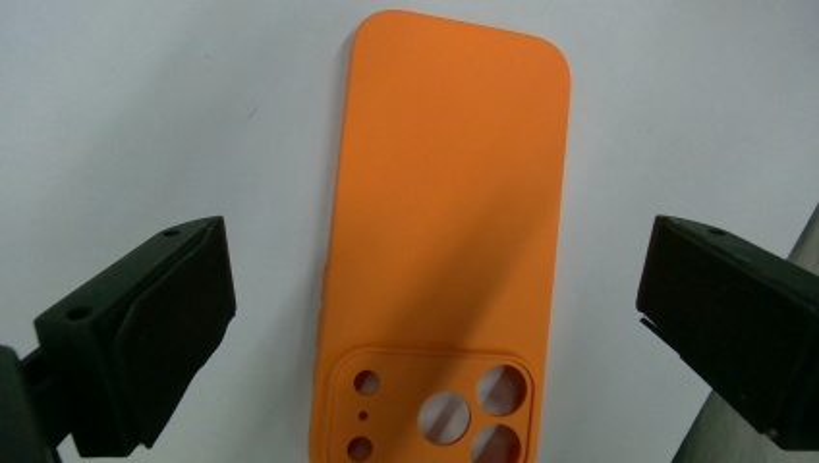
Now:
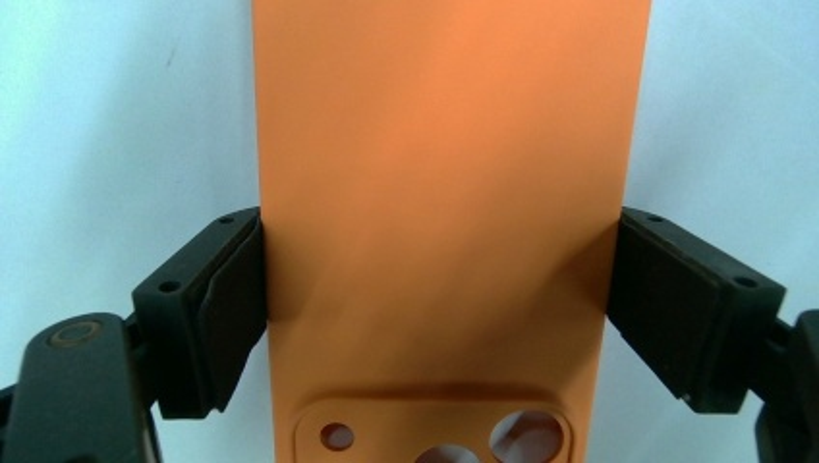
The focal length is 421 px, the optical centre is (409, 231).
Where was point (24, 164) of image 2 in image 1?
[124, 173]
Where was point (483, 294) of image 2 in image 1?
[453, 280]
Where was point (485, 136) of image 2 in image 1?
[456, 176]
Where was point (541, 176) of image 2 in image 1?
[490, 204]
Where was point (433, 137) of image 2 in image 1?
[425, 174]
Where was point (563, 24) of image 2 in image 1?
[501, 117]
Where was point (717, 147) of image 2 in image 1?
[594, 202]
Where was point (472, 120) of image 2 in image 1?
[449, 166]
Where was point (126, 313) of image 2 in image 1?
hidden
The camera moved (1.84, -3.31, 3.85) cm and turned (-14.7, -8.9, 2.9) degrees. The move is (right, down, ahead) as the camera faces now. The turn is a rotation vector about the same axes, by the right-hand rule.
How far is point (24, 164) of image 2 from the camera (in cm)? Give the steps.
In image 1: (124, 173)
Lens distortion: small
Without the rotation = (124, 173) rotated by (14.7, 8.9, -2.9) degrees = (192, 80)
Parallax in x = 192 - 24 = 168 px
Pixels from centre = 192 - 409 = -217 px
Depth = (focal length * move right - pixels from centre * move ahead) / parallax = (421 * 1.84 - (-217) * 3.85) / 168 = (774.64 - (-835.45)) / 168 = 1610.09 / 168 = 9.6 cm
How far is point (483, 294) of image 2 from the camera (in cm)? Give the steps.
In image 1: (453, 280)
Lens distortion: small
Without the rotation = (453, 280) rotated by (14.7, 8.9, -2.9) degrees = (521, 167)
Parallax in y = 167 - 294 = -127 px
Pixels from centre = 167 - 231 = -64 px
Depth = (focal length * move down - pixels from centre * move ahead) / parallax = (421 * (-3.31) - (-64) * 3.85) / (-127) = (-1393.51 - (-246.4)) / (-127) = -1147.11 / (-127) = 9.0 cm
